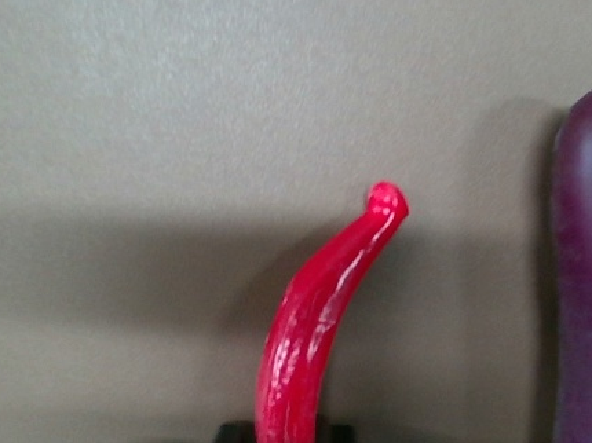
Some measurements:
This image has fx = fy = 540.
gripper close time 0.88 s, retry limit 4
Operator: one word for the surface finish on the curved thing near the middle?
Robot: Glossy
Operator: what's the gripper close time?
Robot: The gripper close time is 0.88 s.
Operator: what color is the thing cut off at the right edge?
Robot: It's dark purple.
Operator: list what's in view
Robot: A red chili pepper, part of a smooth purple object, a greyish surface, and two dark blurry tips at the bottom edge.
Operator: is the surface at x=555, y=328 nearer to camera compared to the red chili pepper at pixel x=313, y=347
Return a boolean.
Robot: false
